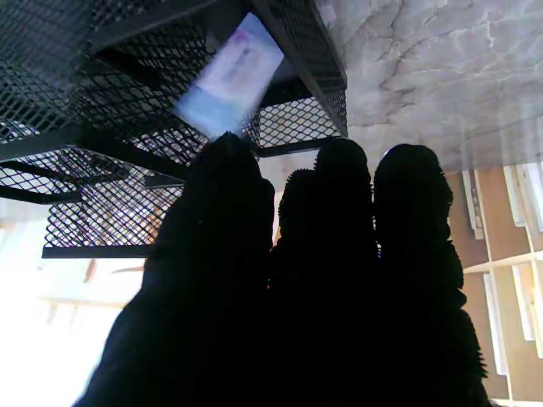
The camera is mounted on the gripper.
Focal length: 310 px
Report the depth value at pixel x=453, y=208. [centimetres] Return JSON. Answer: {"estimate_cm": 32.0}
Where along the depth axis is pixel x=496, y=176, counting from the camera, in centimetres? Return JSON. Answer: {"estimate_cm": 31.0}
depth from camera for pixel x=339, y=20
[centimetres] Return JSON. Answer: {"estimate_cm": 13.1}
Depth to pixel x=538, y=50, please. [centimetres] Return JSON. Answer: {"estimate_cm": 14.0}
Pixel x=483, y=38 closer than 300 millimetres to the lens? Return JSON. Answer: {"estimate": true}
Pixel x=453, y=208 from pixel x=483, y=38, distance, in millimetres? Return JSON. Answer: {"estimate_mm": 225}
